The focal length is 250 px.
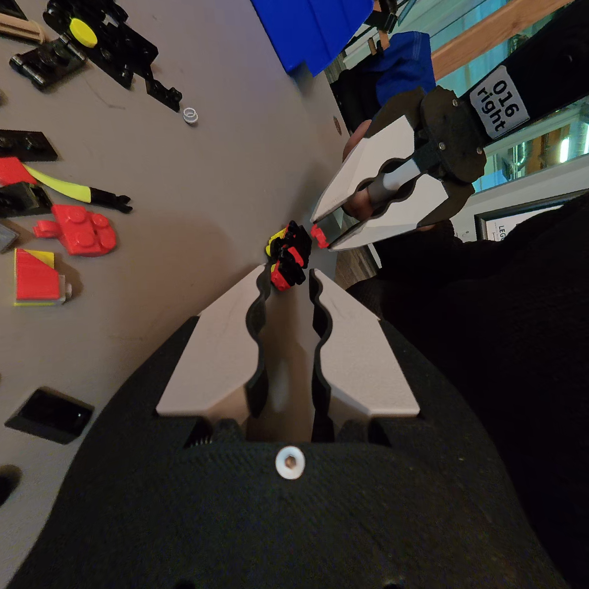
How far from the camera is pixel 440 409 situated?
6.4 centimetres

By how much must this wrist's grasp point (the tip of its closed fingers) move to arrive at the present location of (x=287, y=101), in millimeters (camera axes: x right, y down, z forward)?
(-7, -199, 121)

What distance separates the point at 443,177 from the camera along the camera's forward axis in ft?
0.610

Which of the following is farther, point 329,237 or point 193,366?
point 329,237

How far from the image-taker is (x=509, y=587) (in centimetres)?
3.7

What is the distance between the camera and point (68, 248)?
79mm

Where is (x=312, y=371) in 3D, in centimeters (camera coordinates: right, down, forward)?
(1.4, 6.0, 19.2)

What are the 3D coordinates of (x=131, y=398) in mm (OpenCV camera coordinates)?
(-44, 28, 67)

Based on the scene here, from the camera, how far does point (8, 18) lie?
7.8 centimetres

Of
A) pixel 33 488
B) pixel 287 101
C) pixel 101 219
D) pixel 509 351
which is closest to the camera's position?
pixel 33 488

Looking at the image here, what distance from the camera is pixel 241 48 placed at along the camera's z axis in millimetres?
212

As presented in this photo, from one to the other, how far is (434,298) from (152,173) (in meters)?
0.271

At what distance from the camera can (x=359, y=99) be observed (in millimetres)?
2007

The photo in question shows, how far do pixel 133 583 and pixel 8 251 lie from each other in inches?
3.41

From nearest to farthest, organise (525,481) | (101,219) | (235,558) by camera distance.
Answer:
(235,558) → (101,219) → (525,481)

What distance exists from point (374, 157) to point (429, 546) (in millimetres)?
177

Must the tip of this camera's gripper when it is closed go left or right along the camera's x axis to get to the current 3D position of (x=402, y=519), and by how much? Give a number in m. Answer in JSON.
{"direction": "right", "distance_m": 0.019}

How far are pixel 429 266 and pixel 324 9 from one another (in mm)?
296

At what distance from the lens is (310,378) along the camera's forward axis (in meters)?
0.189

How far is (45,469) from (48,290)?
49 mm

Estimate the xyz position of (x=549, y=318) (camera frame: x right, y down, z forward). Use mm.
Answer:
(171, 16, 166)

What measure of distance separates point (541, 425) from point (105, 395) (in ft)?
0.746

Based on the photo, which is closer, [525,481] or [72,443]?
[72,443]

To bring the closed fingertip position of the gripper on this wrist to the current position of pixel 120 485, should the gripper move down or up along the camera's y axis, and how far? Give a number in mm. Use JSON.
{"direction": "down", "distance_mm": 53}

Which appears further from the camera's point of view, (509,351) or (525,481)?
(509,351)

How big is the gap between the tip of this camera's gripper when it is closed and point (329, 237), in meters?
0.153

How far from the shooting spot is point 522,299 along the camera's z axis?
187 millimetres
